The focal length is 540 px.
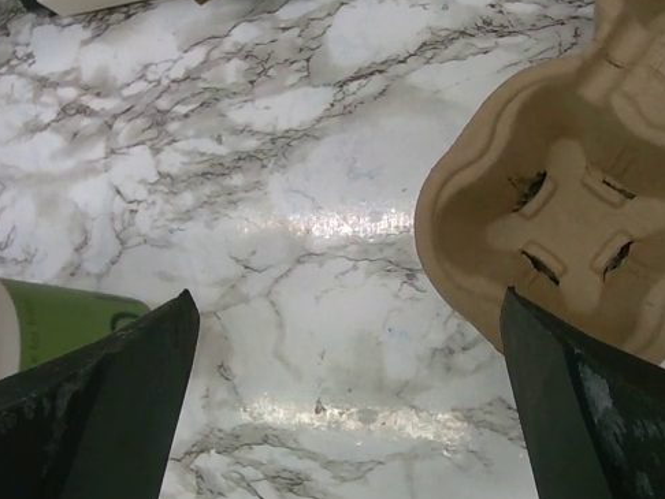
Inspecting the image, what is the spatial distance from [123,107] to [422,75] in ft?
0.732

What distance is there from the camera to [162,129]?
15.00 inches

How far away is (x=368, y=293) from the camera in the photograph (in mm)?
312

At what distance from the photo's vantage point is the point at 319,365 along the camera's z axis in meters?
0.323

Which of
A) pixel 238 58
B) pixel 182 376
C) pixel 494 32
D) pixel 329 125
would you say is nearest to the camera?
pixel 182 376

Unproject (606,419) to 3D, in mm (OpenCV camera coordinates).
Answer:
(43, 27, 82)

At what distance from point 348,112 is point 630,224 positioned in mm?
174

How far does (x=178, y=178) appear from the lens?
373 mm

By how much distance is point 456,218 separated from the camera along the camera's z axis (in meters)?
0.213

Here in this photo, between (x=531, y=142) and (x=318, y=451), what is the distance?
0.707 feet

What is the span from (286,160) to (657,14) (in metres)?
0.212

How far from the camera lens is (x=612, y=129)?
188 millimetres

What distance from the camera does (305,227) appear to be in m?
0.330

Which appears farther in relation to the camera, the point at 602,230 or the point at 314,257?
the point at 314,257

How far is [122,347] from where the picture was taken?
0.355ft

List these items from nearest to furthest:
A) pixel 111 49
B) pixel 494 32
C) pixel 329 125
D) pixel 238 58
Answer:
pixel 494 32 < pixel 329 125 < pixel 238 58 < pixel 111 49

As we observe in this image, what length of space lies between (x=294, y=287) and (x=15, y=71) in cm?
31.1

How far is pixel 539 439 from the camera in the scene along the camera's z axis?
116mm

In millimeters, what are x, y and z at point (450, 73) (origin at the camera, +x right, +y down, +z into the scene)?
(67, -99, 296)

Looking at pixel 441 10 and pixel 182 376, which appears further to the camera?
pixel 441 10

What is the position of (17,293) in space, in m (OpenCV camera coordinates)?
(-0.142, 0.020, 0.251)

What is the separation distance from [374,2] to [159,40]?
0.163m

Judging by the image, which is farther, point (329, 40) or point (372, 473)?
point (329, 40)
